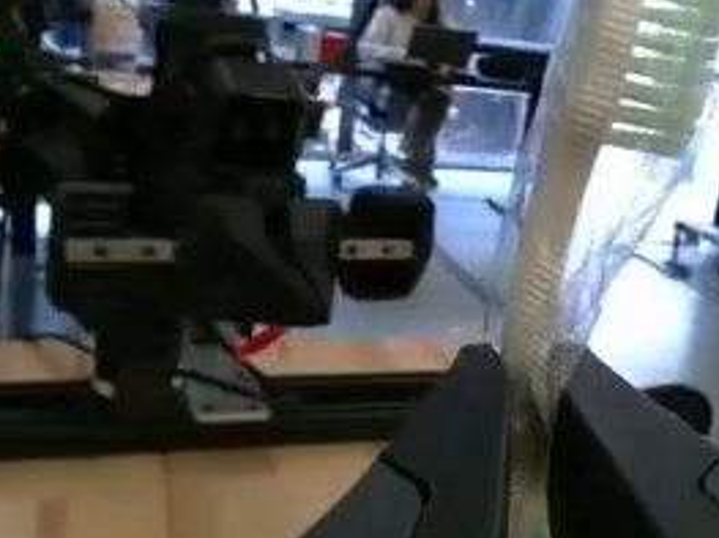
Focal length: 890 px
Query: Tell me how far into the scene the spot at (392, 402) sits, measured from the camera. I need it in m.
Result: 0.657 m
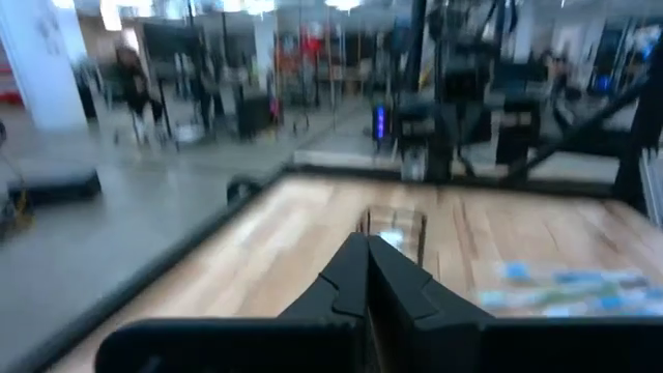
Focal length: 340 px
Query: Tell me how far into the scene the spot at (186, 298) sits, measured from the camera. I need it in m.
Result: 0.429 m
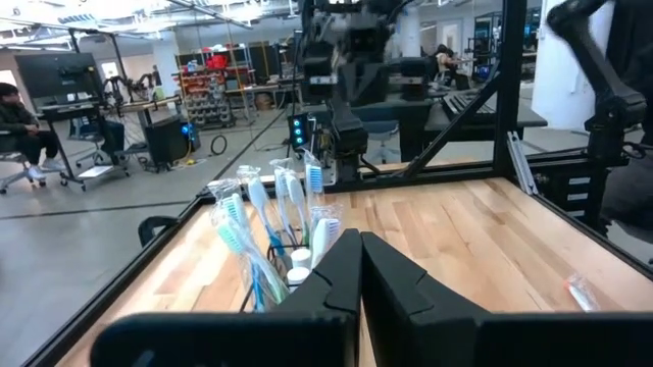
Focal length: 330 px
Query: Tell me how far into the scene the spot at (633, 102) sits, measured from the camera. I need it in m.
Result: 0.646 m
